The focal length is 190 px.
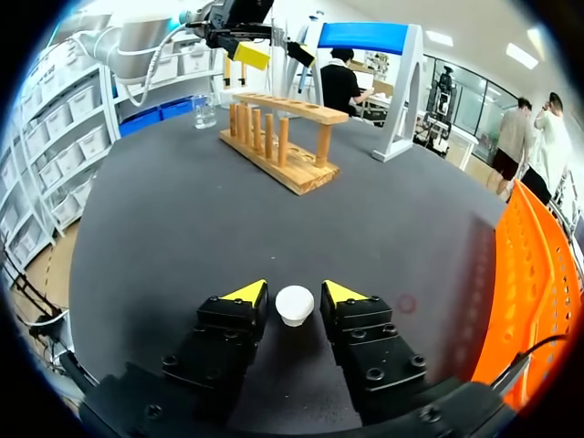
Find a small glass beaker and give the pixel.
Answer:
(205, 109)

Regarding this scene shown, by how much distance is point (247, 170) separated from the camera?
0.824ft

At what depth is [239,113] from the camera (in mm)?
266

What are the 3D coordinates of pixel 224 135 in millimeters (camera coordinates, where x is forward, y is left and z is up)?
(324, 133, 145)

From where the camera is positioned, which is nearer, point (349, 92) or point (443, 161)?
point (443, 161)

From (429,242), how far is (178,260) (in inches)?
9.57

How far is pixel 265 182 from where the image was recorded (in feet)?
0.752

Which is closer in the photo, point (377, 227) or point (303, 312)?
point (303, 312)

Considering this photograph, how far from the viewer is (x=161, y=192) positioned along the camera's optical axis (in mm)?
209

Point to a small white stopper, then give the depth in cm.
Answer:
(294,307), 9.6 cm

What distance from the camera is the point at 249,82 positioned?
81.73 inches

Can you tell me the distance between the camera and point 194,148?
312mm

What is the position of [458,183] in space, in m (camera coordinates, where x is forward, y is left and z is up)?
(0.270, -0.313, 0.056)

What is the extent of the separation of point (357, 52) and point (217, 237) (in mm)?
4431

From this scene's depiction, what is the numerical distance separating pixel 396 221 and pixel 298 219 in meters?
0.106

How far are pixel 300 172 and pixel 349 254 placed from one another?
0.372ft

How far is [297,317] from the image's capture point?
3.65 inches

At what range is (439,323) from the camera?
0.102 meters

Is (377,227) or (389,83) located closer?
(377,227)
